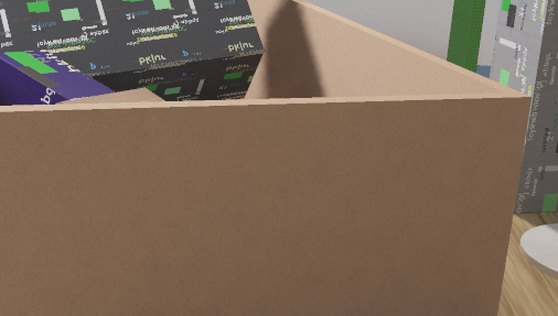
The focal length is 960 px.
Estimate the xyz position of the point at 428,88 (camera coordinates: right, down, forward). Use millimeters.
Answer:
(80, -37, 513)

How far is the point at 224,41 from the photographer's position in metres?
0.61

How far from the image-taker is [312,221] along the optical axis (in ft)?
1.38

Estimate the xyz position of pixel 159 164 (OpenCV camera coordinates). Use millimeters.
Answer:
(-48, 3, 385)

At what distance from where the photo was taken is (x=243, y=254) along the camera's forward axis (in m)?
0.41

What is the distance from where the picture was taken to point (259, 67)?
0.74 meters

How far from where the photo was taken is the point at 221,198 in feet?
1.31

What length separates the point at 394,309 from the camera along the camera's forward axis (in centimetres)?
45.3

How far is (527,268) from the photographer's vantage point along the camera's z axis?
0.56 metres

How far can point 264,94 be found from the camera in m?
0.74

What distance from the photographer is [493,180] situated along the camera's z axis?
0.45 m

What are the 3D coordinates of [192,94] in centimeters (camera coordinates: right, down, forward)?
(-5.7, -4.2, 64.2)

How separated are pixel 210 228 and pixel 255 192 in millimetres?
24
